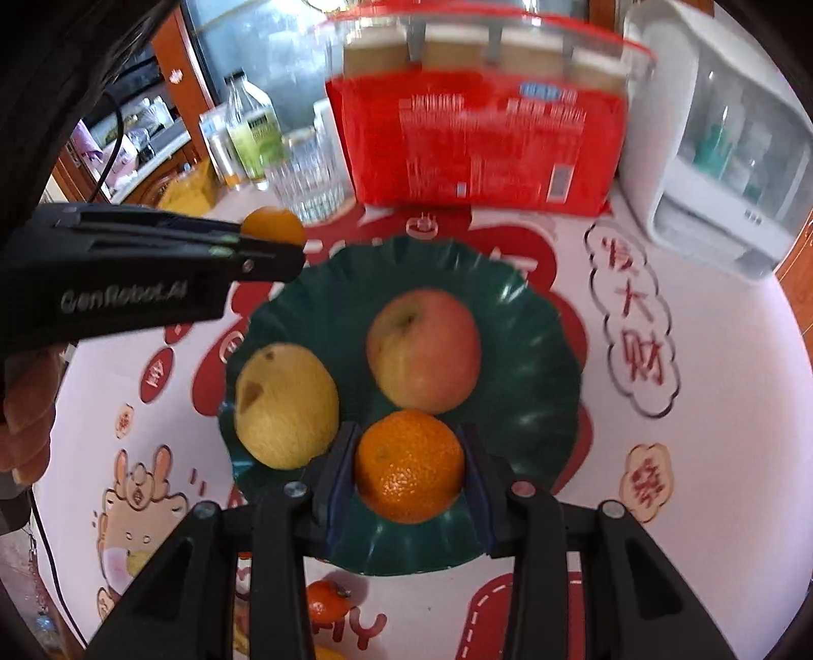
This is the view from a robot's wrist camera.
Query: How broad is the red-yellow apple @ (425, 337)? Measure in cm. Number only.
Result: 6.0
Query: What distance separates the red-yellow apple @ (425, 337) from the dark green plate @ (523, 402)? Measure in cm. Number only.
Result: 7.7
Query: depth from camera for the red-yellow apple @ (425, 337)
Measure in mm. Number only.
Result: 151
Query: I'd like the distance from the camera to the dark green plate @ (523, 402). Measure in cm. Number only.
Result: 17.8
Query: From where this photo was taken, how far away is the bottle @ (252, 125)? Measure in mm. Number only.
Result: 298
